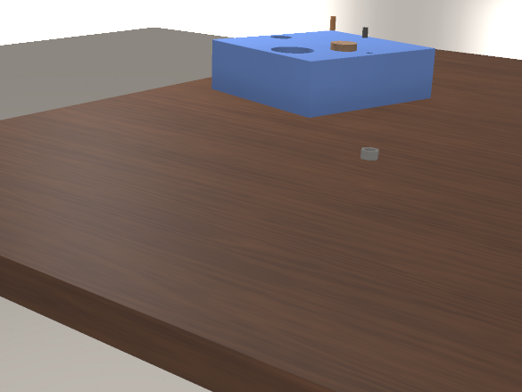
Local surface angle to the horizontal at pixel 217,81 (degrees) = 90
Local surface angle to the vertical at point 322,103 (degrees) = 0
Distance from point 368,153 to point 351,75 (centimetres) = 21.0
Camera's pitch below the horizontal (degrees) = 19
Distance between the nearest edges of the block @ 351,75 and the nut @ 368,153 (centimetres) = 15.7
